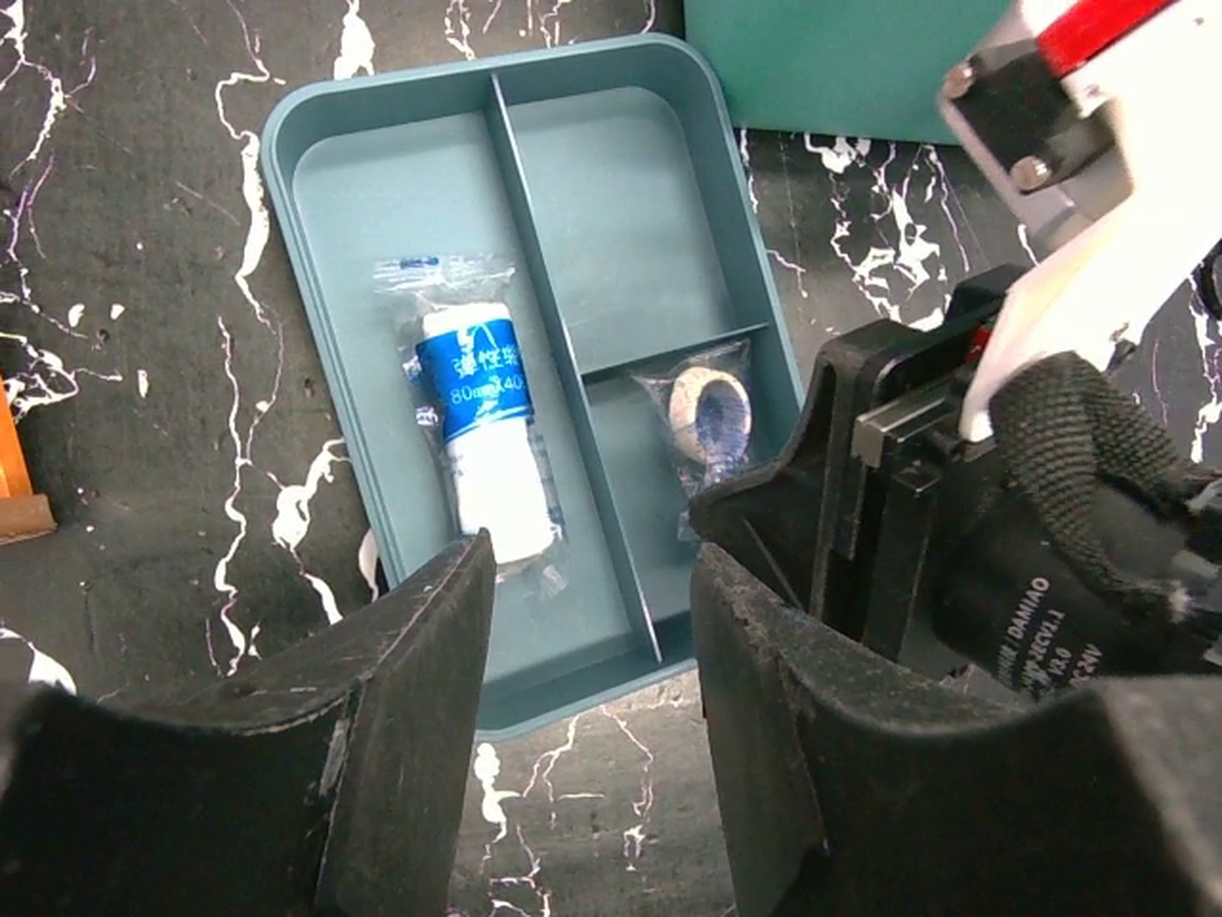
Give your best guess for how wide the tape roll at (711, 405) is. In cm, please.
The span of the tape roll at (711, 405) from edge to edge is 3.0 centimetres.
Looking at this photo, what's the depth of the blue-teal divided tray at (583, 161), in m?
From the lens, the blue-teal divided tray at (583, 161) is about 0.277 metres away.
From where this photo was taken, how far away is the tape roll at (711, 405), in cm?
The depth of the tape roll at (711, 405) is 27.1 centimetres.
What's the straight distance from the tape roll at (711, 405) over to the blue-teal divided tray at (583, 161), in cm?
The vector from the tape roll at (711, 405) to the blue-teal divided tray at (583, 161) has a length of 10.2 centimetres.
